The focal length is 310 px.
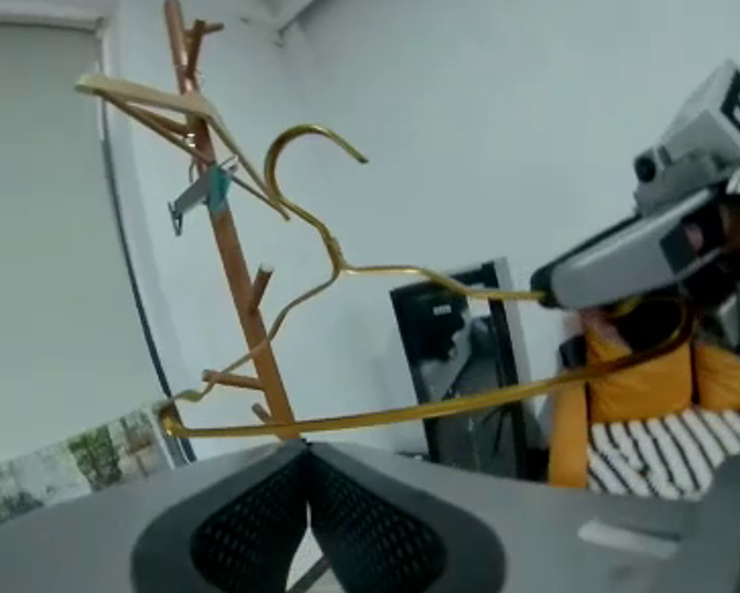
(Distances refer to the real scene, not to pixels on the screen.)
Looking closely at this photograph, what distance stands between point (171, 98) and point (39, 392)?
0.960 metres

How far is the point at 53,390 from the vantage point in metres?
0.597

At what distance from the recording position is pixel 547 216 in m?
1.226

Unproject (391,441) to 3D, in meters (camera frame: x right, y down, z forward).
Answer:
(0.133, 0.768, 1.572)

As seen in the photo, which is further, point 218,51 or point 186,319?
point 218,51

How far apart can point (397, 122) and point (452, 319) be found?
0.976m

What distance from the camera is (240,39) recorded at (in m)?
1.232

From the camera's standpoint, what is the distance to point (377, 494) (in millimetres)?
75

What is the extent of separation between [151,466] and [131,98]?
1.232m

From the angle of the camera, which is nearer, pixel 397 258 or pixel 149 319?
pixel 149 319

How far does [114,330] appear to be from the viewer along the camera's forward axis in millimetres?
792

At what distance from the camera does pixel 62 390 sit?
2.030 feet

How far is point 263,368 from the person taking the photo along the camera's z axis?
1.351 feet

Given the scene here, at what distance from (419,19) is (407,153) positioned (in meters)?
0.694

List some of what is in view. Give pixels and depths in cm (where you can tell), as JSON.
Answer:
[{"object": "gold hanger", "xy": [342, 267]}, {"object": "coat stand", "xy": [236, 283], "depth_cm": 39.5}]

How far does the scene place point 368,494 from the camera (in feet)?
0.255

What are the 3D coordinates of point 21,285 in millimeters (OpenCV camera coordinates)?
(-1026, -29, 551)

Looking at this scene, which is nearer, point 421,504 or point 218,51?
point 421,504
